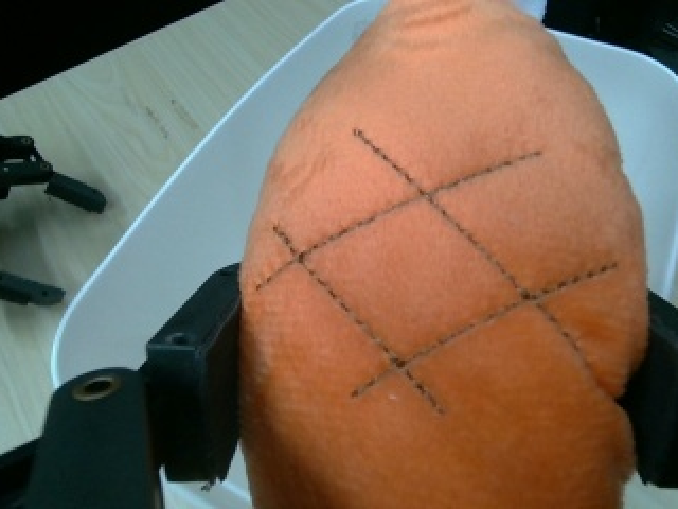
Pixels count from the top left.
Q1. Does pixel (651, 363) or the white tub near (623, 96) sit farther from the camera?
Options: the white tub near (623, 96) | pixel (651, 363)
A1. the white tub near (623, 96)

